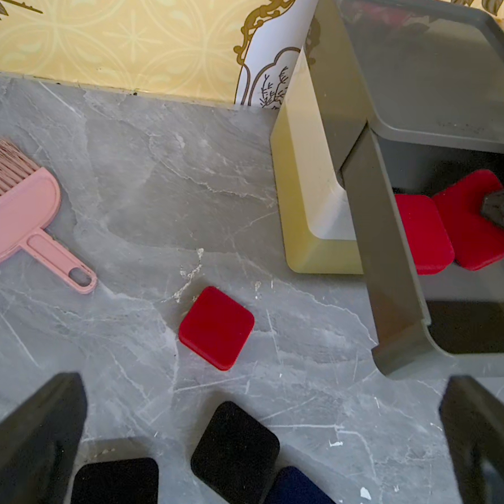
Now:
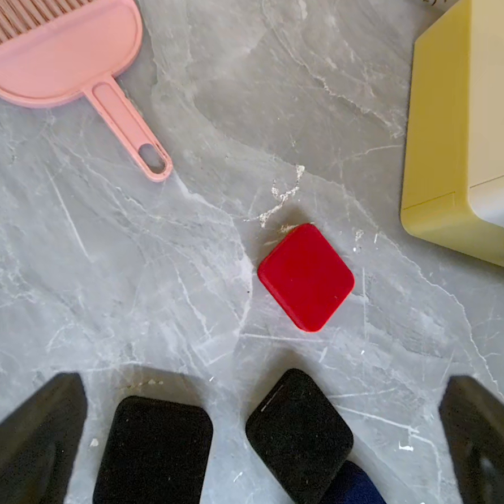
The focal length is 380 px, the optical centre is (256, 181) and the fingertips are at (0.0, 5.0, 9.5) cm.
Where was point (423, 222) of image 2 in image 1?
[301, 259]
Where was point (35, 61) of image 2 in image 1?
out of view
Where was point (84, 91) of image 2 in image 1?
[20, 245]
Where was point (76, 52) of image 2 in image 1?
[11, 219]
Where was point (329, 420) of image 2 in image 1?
[255, 432]
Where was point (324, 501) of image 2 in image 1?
[266, 503]
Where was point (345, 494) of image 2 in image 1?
[282, 491]
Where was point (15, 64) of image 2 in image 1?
out of view
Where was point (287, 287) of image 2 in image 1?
[201, 340]
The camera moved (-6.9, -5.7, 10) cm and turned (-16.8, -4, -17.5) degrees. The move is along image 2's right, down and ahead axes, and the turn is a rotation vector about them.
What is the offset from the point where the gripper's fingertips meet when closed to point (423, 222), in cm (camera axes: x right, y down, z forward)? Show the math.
Same point in image 1: (301, 259)
Lens distortion: small
Without the rotation = (301, 259) rotated by (16.8, 4, 17.5) degrees = (318, 162)
Disparity in x = 318 - 423 = -105 px
Pixels from centre = 318 - 256 = 62 px
Depth = (focal length · move right - pixels from centre · move ahead) / disparity = (380 · (-6.9) - 62 · 10) / (-105) = (-2622 - 620) / (-105) = -3242 / (-105) = 30.9 cm
Right of the camera ≈ 13.6 cm
Down from the camera ≈ 3.1 cm
Offset = (right, down, depth) - fingertips = (13.6, 3.1, 30.9) - (0.0, 5.0, 9.5) = (13.6, -1.9, 21.4) cm
Is that point where the fingertips would close? no
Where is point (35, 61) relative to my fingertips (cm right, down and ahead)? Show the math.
Same point in image 1: out of view, so can't triangulate
Depth ≈ 26.3 cm
Right of the camera ≈ -15.3 cm
Down from the camera ≈ -7.8 cm
Offset = (right, down, depth) - fingertips = (-15.3, -7.8, 26.3) - (0.0, 5.0, 9.5) = (-15.3, -12.8, 16.8) cm
Is that point where the fingertips would close? no
